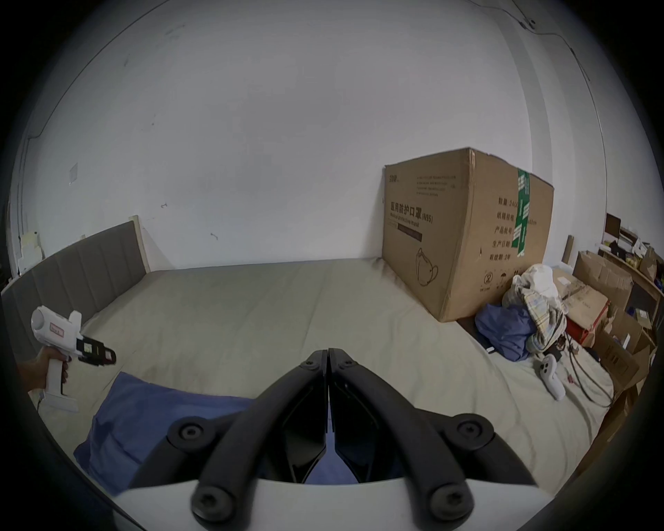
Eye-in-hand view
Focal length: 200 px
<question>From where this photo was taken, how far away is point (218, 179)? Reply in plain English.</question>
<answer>It's about 846 mm away.</answer>
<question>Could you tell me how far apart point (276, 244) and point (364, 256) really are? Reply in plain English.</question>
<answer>I'd say 487 mm.</answer>
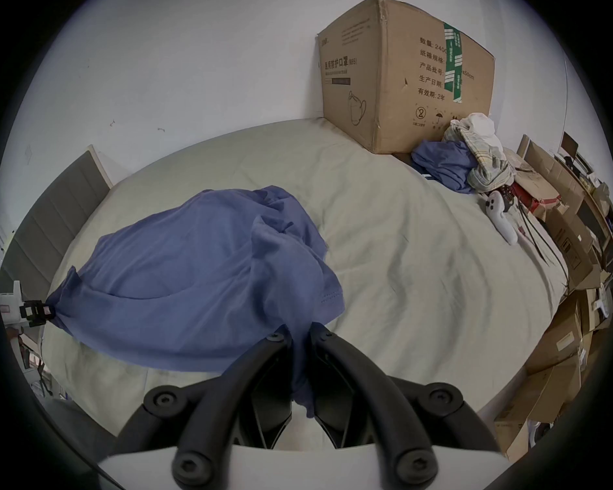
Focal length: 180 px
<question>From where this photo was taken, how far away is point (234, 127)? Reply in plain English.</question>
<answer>It's about 834 mm away.</answer>
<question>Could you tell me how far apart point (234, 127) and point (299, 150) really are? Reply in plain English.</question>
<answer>I'd say 616 mm.</answer>
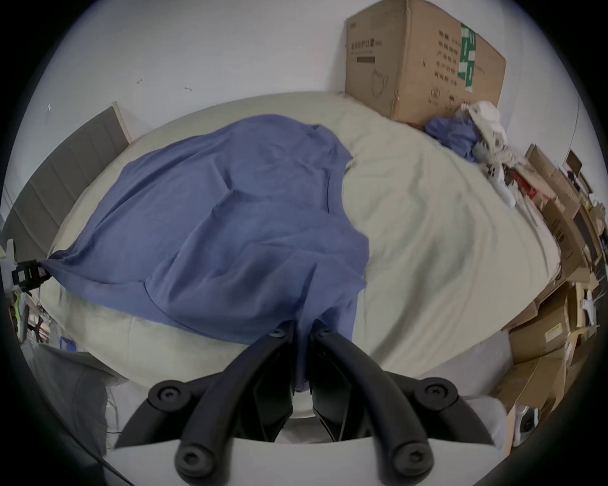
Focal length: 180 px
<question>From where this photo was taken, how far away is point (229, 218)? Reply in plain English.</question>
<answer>It's about 180 mm away.</answer>
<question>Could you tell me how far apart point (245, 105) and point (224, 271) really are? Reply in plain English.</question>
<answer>I'd say 786 mm.</answer>
